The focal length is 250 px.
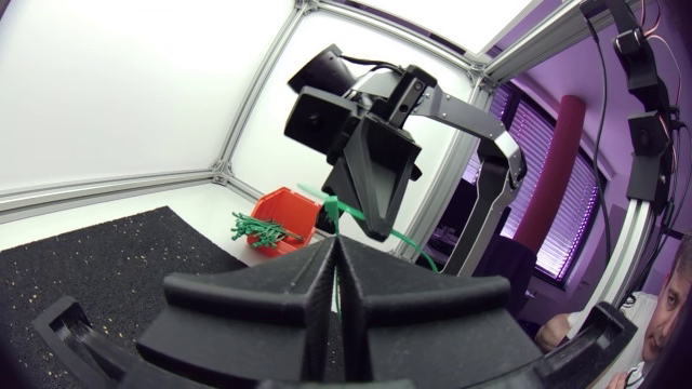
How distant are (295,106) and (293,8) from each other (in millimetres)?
814

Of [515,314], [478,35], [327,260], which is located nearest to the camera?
[327,260]

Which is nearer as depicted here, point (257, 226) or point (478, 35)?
point (257, 226)

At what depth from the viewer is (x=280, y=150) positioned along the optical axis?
0.830 metres

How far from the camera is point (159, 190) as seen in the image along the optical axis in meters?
0.534

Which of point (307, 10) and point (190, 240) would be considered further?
point (307, 10)

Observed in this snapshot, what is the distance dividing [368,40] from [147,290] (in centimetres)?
90.9

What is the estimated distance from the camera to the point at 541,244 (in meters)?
1.674

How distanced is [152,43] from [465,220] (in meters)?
2.008

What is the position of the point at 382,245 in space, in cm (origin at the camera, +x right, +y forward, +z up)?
(15.8, 80.5, -23.7)

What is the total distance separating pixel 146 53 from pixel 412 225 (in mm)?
873

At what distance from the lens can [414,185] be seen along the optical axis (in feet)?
2.582

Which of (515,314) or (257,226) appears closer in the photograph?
(257,226)

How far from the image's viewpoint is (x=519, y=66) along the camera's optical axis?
0.506m

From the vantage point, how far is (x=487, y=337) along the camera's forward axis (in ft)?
0.094

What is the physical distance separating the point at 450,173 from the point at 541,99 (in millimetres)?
2320

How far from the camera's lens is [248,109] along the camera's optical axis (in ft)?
2.655

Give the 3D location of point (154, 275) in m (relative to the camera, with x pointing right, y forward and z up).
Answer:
(-0.282, 0.281, -0.153)

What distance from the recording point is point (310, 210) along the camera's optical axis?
698mm

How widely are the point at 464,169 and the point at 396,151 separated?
2.225 ft

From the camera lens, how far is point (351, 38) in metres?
0.769

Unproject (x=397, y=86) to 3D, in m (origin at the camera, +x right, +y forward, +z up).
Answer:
(0.046, 0.172, 0.067)

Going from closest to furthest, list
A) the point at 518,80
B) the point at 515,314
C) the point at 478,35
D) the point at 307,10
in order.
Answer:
1. the point at 478,35
2. the point at 307,10
3. the point at 515,314
4. the point at 518,80
